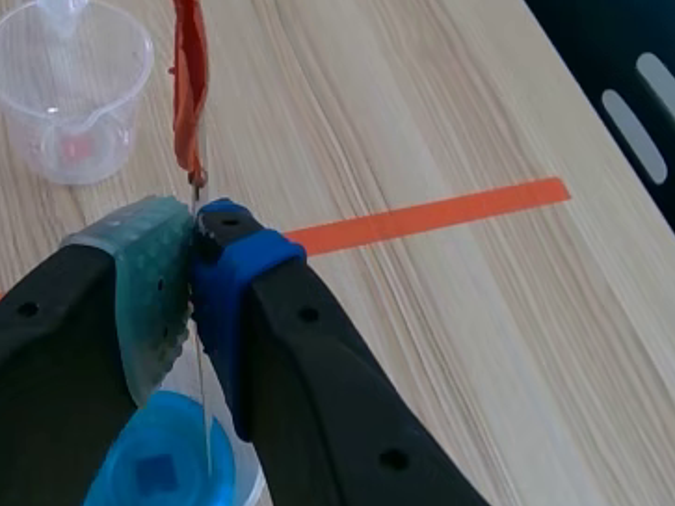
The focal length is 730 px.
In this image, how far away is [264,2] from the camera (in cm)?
57.1

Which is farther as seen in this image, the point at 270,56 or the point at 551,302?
the point at 270,56

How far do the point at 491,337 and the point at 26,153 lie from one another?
0.313 m

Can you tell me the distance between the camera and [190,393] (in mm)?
410

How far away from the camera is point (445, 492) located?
0.215 feet

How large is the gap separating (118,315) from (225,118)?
1.399ft

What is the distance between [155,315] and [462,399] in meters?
0.363

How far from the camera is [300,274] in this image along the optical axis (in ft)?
0.328

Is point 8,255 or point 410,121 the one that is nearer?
point 8,255

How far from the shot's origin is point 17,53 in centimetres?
41.2

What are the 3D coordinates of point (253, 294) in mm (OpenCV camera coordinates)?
(-11, 5, 96)

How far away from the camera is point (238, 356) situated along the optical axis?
0.345ft

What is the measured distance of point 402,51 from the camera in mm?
577

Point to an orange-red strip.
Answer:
(179,12)

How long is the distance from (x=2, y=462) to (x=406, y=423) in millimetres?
42

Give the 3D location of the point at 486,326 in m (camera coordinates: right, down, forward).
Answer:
(0.093, 0.046, 0.478)

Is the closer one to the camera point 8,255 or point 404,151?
point 8,255

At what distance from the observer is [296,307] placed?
3.63 inches
